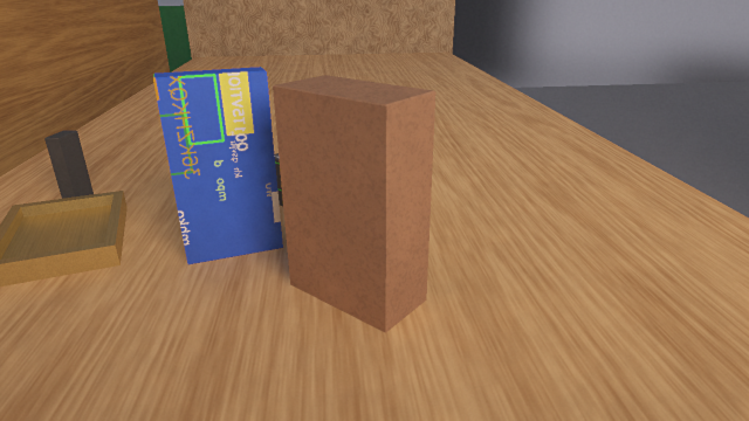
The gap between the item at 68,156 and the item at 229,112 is 176mm.
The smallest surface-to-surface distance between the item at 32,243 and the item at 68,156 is 22mm.
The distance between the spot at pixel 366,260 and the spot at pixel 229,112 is 156mm.
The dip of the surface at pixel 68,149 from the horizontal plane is 89°.
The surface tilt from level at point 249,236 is 90°.
